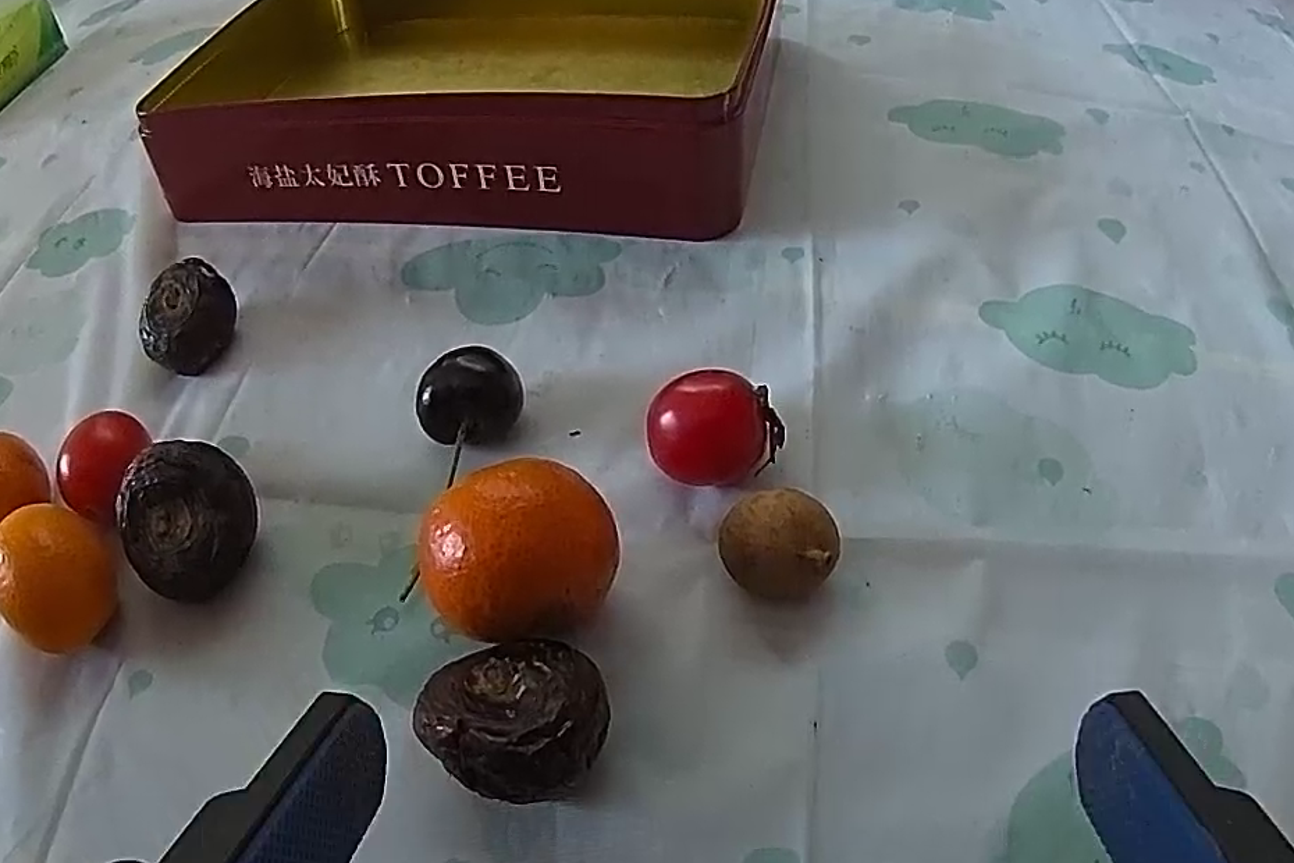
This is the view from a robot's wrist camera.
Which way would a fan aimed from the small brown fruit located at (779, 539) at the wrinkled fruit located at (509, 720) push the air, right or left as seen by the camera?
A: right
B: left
B: left
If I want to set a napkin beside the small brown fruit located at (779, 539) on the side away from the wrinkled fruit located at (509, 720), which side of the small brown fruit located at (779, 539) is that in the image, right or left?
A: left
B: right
B: right
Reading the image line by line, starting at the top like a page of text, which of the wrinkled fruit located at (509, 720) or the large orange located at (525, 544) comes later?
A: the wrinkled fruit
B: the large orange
A: the wrinkled fruit
